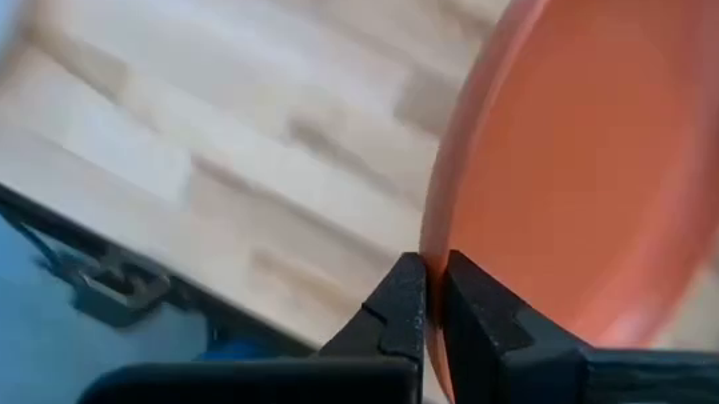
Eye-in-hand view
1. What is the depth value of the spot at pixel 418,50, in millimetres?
Looks like 299 mm.
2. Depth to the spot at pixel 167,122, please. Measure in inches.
13 in from the camera.
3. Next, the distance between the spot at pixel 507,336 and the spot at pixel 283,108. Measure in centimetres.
28 cm
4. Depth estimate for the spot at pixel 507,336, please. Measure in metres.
Roughly 0.06 m from the viewpoint.
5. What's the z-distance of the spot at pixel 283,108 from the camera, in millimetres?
322 mm, roughly.
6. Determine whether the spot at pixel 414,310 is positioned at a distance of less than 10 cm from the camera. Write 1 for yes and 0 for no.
1
